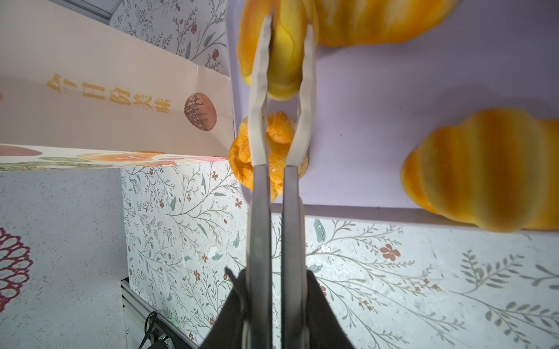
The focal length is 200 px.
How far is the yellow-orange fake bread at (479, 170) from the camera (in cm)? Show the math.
Physical size ~ 6.4 cm
Opposite edges: (479, 111), (479, 226)
Apparent size = 226 - 111 = 115 px
Distance from the camera = focal length * physical size / apparent size = 200 * 6.4 / 115 = 11.1 cm
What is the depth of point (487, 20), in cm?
13.1
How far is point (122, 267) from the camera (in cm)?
61.2
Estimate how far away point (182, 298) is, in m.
0.393
